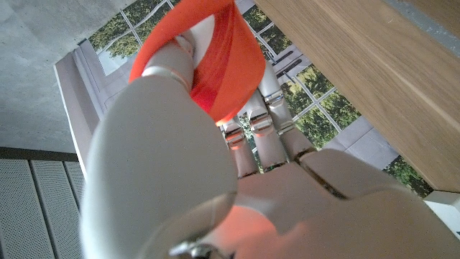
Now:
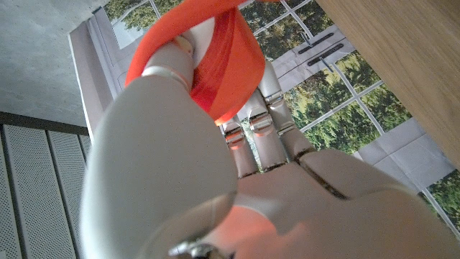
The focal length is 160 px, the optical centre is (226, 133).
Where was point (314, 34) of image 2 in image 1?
[277, 53]
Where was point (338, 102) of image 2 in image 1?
[301, 108]
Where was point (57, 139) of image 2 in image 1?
[41, 168]
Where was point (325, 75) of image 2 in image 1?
[289, 86]
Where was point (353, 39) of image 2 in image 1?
[308, 55]
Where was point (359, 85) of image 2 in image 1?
[317, 92]
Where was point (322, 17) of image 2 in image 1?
[282, 38]
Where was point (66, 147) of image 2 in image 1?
[51, 175]
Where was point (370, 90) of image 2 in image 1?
[326, 95]
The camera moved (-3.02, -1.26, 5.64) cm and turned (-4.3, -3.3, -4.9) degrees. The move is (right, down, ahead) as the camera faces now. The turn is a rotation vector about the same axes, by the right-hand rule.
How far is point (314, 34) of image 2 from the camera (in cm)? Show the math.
Match in image 1: (277, 53)
Lens distortion: small, but non-square pixels can throw off triangulation
Depth ≈ 50.6 cm
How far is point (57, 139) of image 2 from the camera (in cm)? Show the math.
Match in image 1: (41, 168)
Lens distortion: small
With the camera's turn undone = (41, 168) rotated by (4.3, 3.3, 4.9) degrees = (61, 140)
Shift in x = 61 − 57 = 4 px, too small to triangulate
Depth ≈ 112.4 cm
